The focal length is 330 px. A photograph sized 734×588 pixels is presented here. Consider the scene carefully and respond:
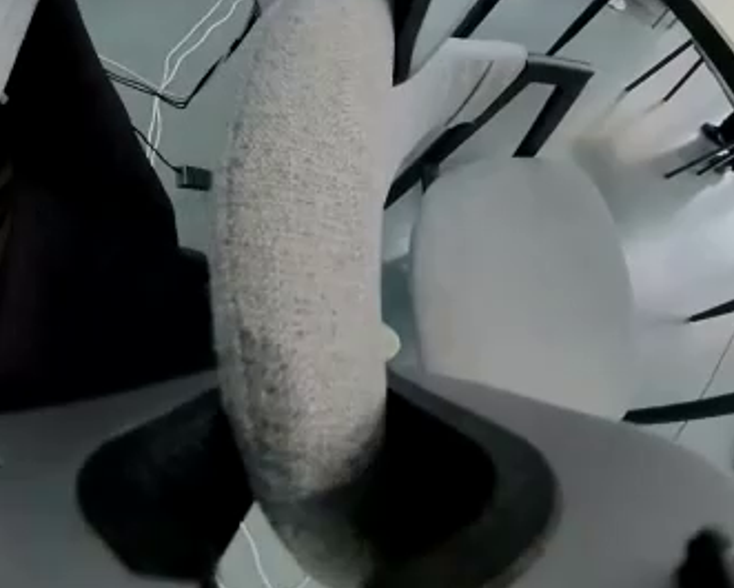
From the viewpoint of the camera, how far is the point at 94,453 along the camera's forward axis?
0.046 meters

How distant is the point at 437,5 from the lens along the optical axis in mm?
93

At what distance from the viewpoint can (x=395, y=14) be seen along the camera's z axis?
100mm

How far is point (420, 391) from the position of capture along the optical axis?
0.084 metres

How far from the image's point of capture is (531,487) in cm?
4.9
